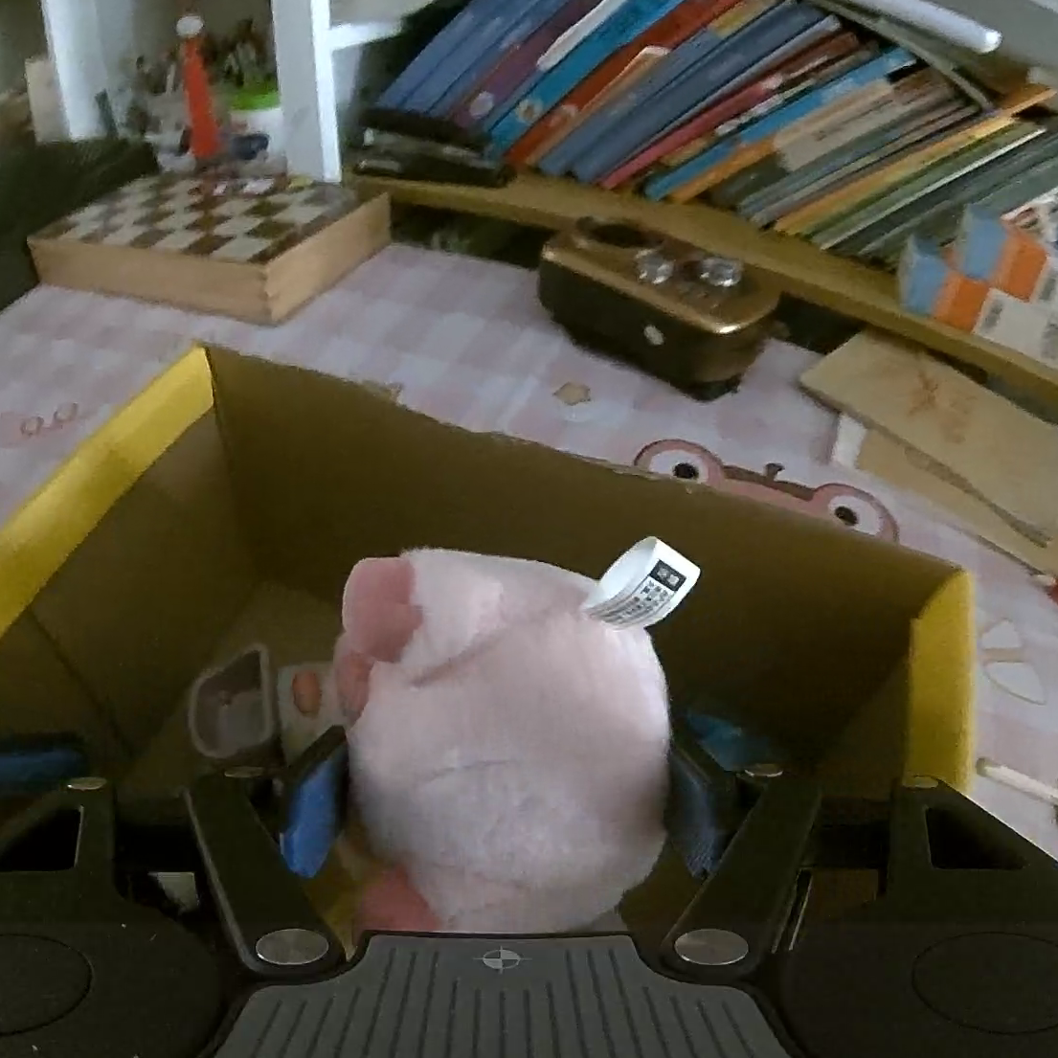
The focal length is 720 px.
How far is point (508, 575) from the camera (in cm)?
11.5
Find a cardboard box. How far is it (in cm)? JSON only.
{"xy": [212, 520], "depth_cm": 24.0}
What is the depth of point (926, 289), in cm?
40.2
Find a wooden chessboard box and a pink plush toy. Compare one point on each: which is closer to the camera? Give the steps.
Wooden chessboard box: at (195, 243), depth ≈ 41.4 cm
Pink plush toy: at (509, 731), depth ≈ 10.4 cm
Compare the depths: 10.4 < 41.4
Closer to the camera: pink plush toy
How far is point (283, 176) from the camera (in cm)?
49.0
